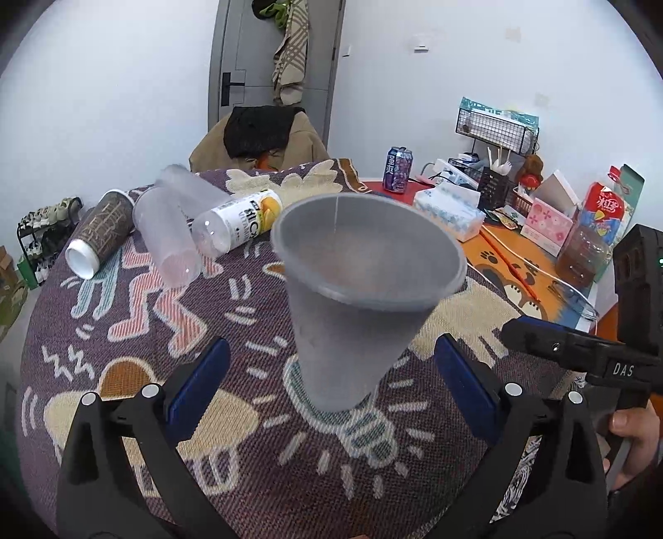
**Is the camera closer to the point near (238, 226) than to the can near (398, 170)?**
yes

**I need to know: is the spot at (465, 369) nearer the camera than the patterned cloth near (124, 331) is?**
yes

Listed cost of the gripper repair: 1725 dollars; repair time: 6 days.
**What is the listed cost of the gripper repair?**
1725 dollars

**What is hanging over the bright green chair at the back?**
The chair looks tan, not green; a black garment hangs over it.

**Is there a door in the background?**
Yes, a grey one.

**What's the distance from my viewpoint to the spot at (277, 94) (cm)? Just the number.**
136.6

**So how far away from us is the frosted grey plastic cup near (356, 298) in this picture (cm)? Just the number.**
7.6

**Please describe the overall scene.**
A gripper with two dark jaws reaches over a surface covered by a purple patterned cloth, with a translucent cup in front of it and several more cups and containers lying to the left. Behind it on the right is a cluttered desk with a drink can, a tissue pack, boxes and a wire basket. A chair draped with clothes stands in front of a door against pale walls.

